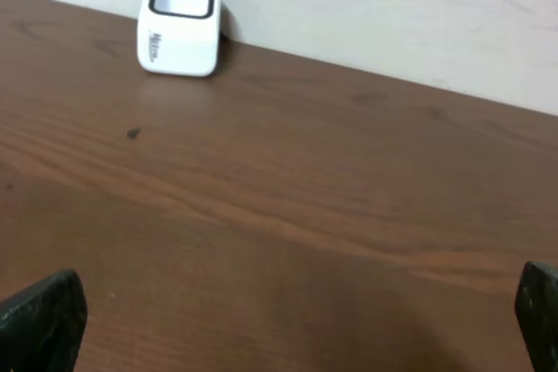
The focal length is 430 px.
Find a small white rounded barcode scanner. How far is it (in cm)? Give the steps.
Pixel: (180, 4)
Edges: (138, 19), (218, 26)
Size in the image = sqrt((218 - 138)^2 + (26 - 19)^2) = 80 px
Physical size ≈ 8.6 cm
Distance from the camera = focal length * physical size / size in the image = 430 * 8.6 / 80 = 46.2 cm
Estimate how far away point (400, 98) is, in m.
0.534
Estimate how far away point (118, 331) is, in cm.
23.7
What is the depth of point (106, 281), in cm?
26.2
